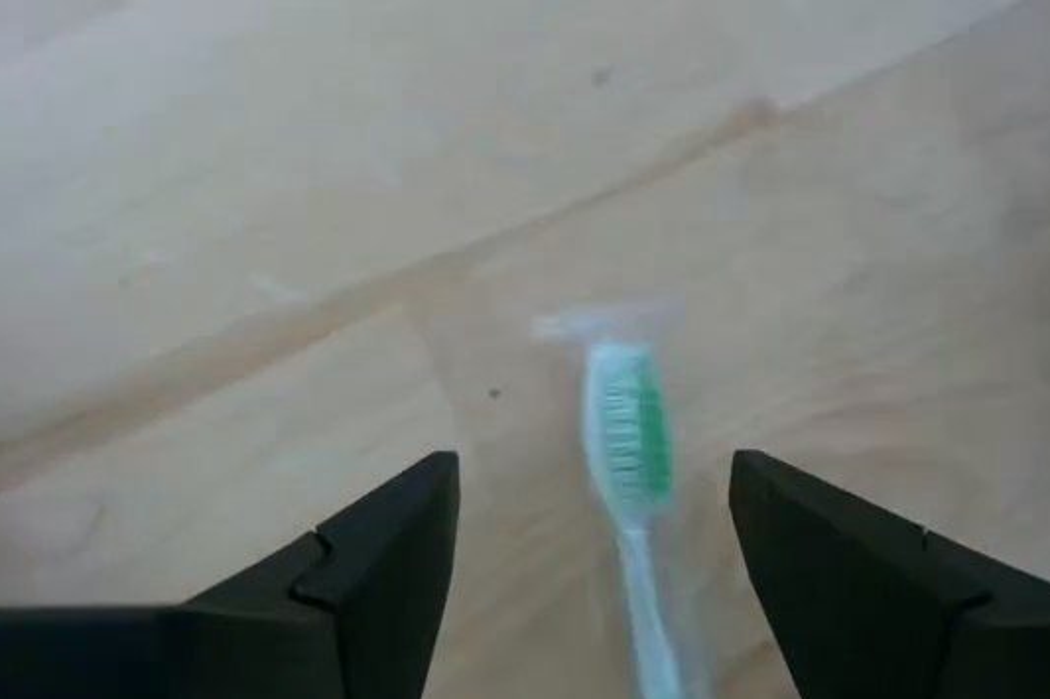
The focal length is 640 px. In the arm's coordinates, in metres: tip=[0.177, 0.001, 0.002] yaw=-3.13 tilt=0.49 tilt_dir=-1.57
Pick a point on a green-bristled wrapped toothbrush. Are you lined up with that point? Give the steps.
Green-bristled wrapped toothbrush: at (627, 444)
Going straight down, the gripper lands at: (584, 469)
Gap right in the image ≈ 0.008 m
Gap up in the image ≈ 0.005 m
Image right, in the arm's axes = (cos(yaw), sin(yaw)) = (cos(-3.13), sin(-3.13)) = (-1.000, -0.012)
Image up, in the arm's axes = (-sin(yaw), cos(yaw)) = (0.012, -1.000)
Move = gap right * image right + gap up * image up = 0.008 * (-1.000, -0.012) + 0.005 * (0.012, -1.000) = (-0.008, -0.005) m
Target = tip + move = (0.177, 0.001) + (-0.008, -0.005) = (0.169, -0.004) m
Distance to move = sqrt((-0.008)^2 + (-0.005)^2) = 0.009 m
Lined up (within 0.02 m)? 0.009 < 0.02, so yes
